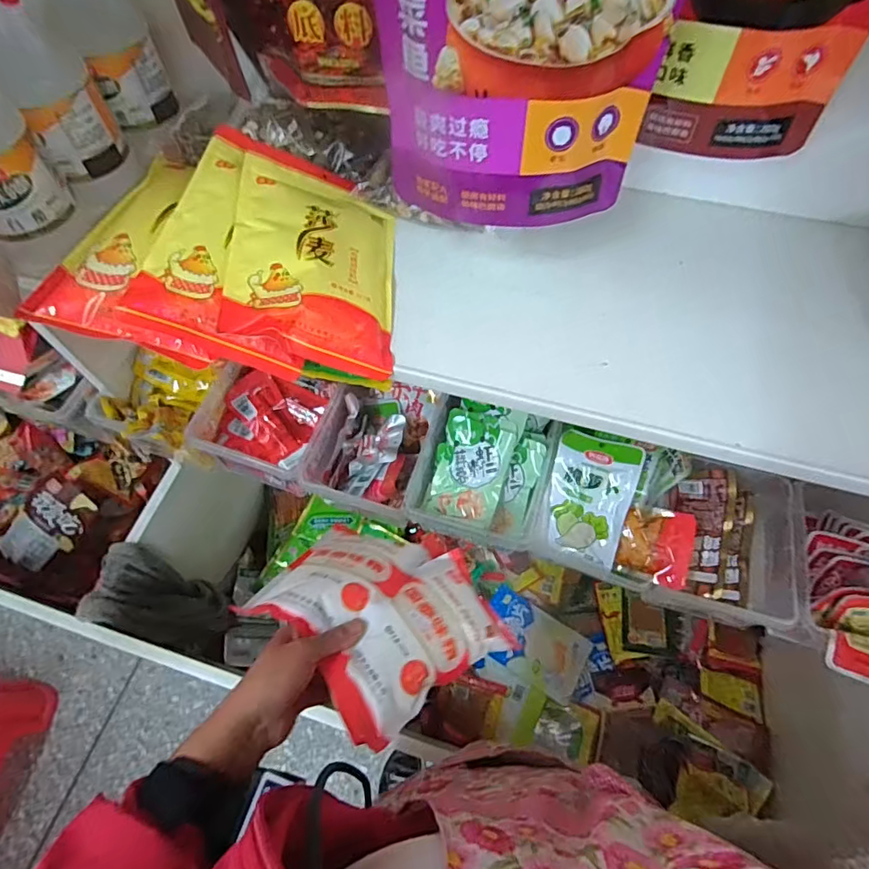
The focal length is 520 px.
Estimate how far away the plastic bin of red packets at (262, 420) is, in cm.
71.5
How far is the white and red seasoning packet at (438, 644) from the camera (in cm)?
45.6
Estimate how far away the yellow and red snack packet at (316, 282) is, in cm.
46.4
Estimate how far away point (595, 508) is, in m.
0.61
